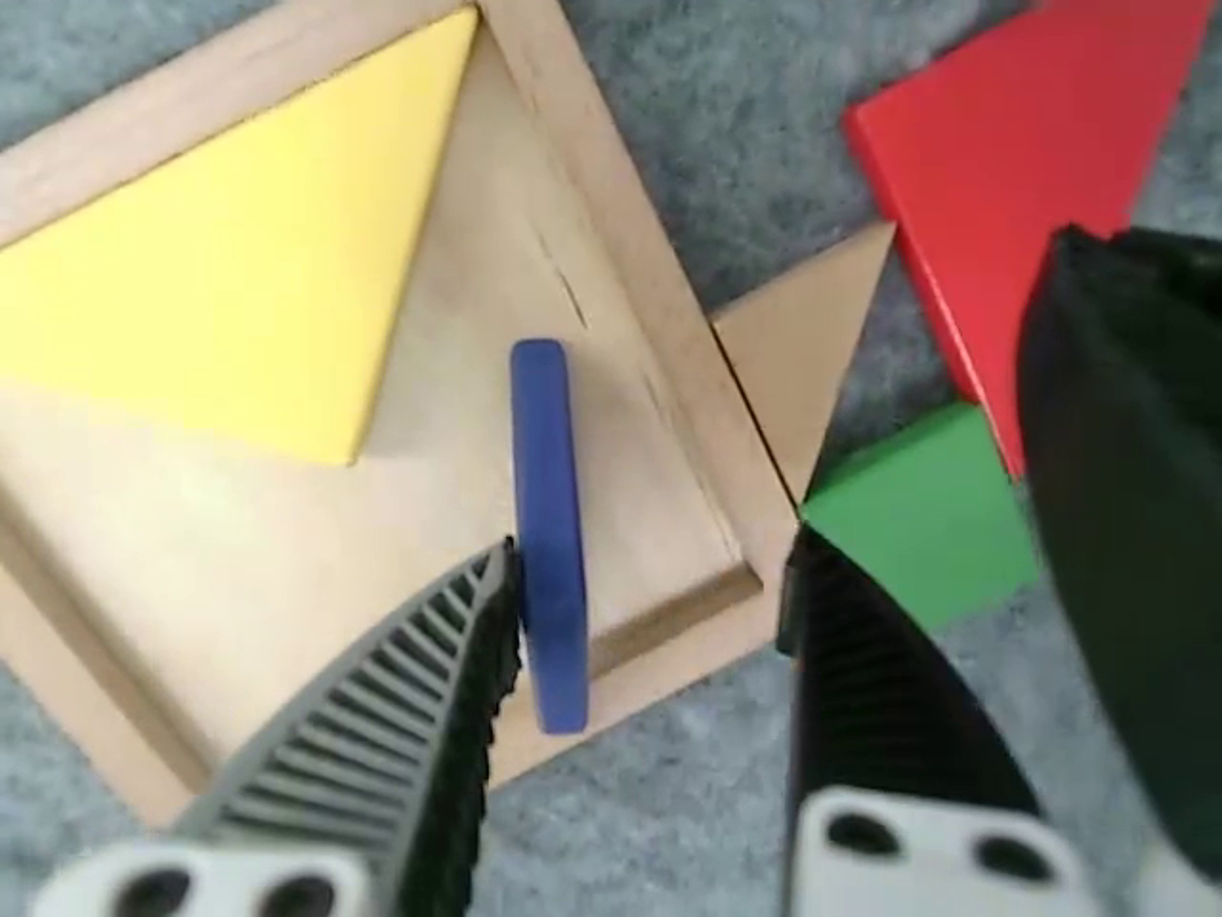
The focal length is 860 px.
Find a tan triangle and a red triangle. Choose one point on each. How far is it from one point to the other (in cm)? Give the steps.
Tan triangle: pixel (791, 333), depth ≈ 14.8 cm
Red triangle: pixel (1020, 138), depth ≈ 13.8 cm
Offset across the image ≈ 4.5 cm
Depth offset = 14.8 - 13.8 = 1.0 cm
Total distance = sqrt(offset across the image^2 + depth offset^2) = sqrt(4.5^2 + 1.0^2) = 4.6 cm
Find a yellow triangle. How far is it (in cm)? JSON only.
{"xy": [218, 295], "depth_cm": 12.9}
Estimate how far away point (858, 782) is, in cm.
8.0
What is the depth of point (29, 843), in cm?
15.6
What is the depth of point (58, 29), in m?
0.127
